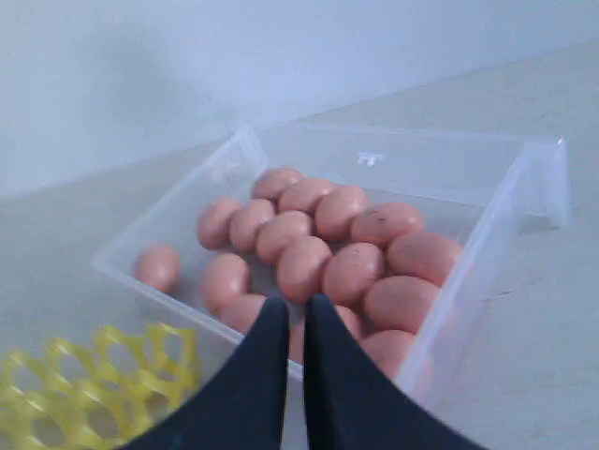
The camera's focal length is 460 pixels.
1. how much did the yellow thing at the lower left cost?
Can't tell its price from a photo.
2. How much more distant than the spot at pixel (341,367) is the tray at (94,380)?
27.0 centimetres
3. Compute the depth of the spot at pixel (554,33) in camera coordinates.
60.4 centimetres
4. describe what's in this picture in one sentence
A clear plastic bin holding a bunch of brown-pink eggs sits on a grey surface, with a yellow holed rack at lower left and dark gripper fingers at the bottom.
5. Estimate the distance that separates the eggs at (304,267) and the tray at (94,380).
18.0 centimetres
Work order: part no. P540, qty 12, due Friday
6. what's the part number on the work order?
P540
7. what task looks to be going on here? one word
Packing
8. Depth comparison between the spot at pixel (182,139) and the eggs at (304,267): which is farther?
The spot at pixel (182,139)
